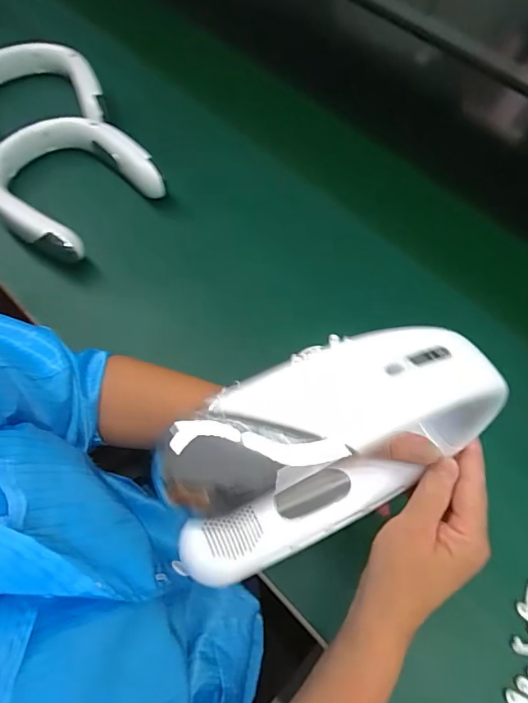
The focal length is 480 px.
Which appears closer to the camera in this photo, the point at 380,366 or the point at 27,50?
the point at 380,366

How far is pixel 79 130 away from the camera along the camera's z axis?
62.7 cm

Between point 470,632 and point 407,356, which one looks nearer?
point 407,356

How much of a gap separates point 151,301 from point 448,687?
0.62m

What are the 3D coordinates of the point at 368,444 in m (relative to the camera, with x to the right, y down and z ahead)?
(0.045, 0.040, 0.205)

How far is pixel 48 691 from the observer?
0.23 m

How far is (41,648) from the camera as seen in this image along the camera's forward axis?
0.773 ft

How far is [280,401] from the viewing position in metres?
0.21

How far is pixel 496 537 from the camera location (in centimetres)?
45.8

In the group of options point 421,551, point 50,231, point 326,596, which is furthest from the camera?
point 50,231

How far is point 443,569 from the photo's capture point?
306 mm

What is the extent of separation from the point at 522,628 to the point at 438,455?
0.22 m

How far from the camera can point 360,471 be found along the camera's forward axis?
1.170 ft

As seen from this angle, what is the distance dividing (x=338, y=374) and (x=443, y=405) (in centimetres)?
5.1

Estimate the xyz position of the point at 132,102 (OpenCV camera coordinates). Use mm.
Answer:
(-217, -410, 789)

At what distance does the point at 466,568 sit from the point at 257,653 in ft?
1.11

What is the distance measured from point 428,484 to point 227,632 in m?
0.26

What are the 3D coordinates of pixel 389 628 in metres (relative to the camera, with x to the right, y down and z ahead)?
(0.080, 0.176, 0.304)

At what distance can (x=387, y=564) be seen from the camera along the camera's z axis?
31.5cm

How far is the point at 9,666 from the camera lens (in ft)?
0.69

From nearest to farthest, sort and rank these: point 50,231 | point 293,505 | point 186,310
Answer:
point 293,505 < point 50,231 < point 186,310

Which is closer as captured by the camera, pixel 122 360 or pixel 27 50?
pixel 122 360

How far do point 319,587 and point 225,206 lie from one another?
496 mm
